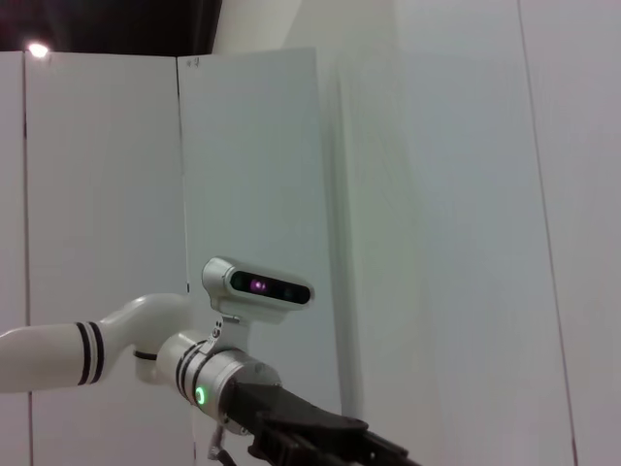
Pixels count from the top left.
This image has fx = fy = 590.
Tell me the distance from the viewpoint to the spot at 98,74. 56.1 in.
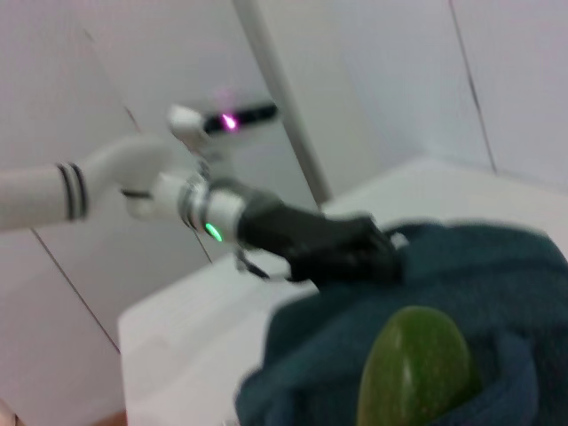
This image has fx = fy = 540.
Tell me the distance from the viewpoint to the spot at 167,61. 51.6 in.
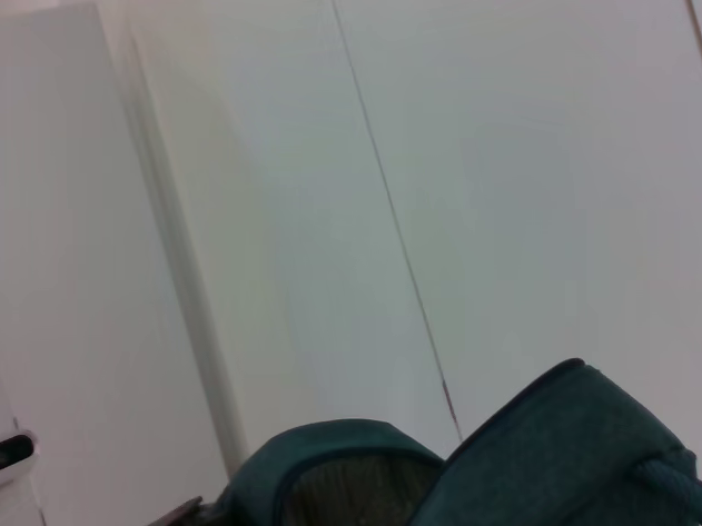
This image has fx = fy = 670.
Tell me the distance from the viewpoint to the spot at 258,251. 42.1 in.
